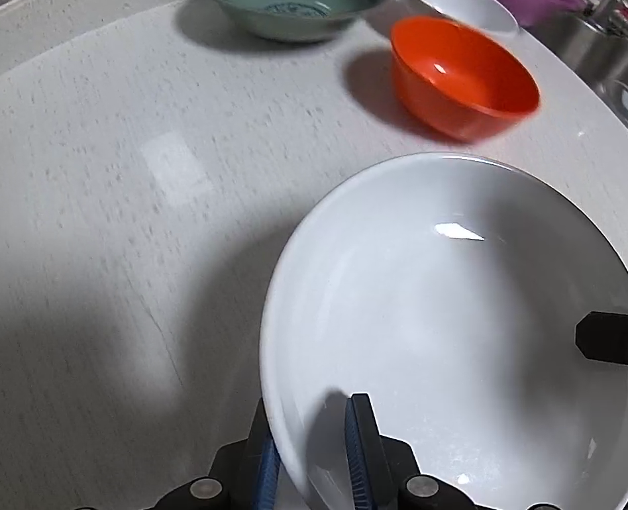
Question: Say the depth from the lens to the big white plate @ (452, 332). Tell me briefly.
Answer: I'd estimate 148 mm.

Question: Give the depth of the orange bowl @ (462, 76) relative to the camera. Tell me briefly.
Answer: I'd say 303 mm.

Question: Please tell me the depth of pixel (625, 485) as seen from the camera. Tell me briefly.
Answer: Maybe 99 mm.

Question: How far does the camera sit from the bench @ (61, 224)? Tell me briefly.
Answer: That's 204 mm.

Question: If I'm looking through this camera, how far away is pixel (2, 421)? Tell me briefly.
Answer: Roughly 149 mm.

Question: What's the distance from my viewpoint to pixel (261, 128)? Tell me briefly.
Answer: Looks like 259 mm.

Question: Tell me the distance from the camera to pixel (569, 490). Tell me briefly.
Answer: Pixel (569, 490) sits about 116 mm away.

